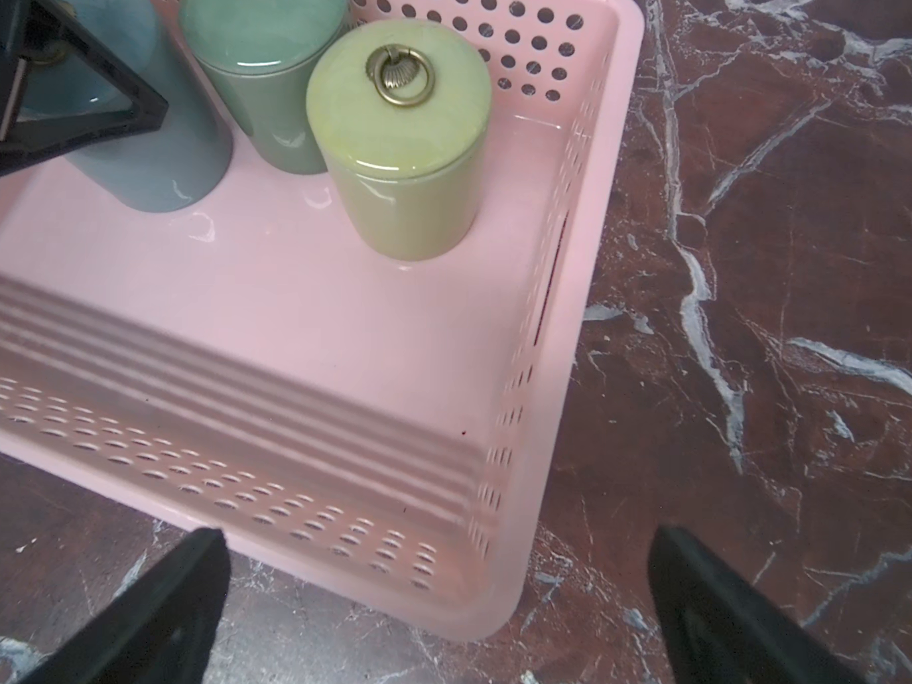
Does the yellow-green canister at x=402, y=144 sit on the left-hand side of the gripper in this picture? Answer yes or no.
yes

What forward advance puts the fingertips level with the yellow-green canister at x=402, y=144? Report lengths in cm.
approximately 12 centimetres

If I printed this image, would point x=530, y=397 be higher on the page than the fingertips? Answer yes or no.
yes

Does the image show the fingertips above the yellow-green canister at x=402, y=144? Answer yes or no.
no

